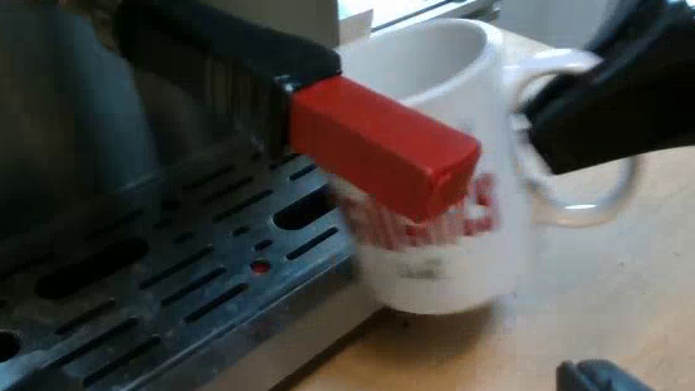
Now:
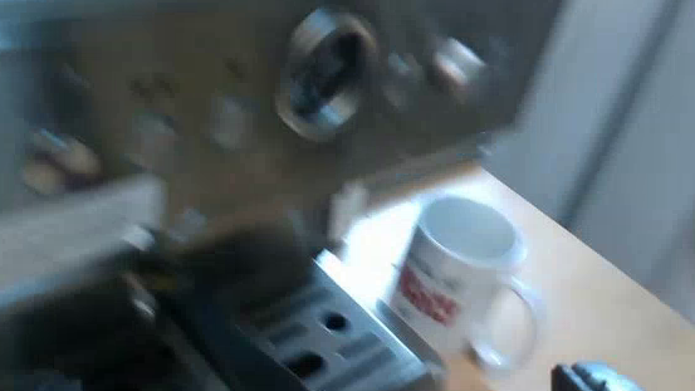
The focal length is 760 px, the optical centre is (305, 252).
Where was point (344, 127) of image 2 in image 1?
out of view
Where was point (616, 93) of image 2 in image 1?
out of view
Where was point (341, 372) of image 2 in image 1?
hidden
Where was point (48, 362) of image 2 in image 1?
[31, 228]
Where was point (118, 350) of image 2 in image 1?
[111, 208]
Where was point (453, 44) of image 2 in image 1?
out of view
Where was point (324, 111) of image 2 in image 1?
out of view
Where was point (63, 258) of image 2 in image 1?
out of view
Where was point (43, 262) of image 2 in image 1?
out of view
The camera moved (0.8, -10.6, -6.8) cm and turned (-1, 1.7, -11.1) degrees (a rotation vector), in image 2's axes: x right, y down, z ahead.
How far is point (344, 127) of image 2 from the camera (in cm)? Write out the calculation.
Match in image 1: out of view, so can't triangulate
Estimated depth ≈ 29.0 cm
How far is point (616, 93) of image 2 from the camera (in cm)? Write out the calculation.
Match in image 1: out of view, so can't triangulate
Estimated depth ≈ 140.9 cm
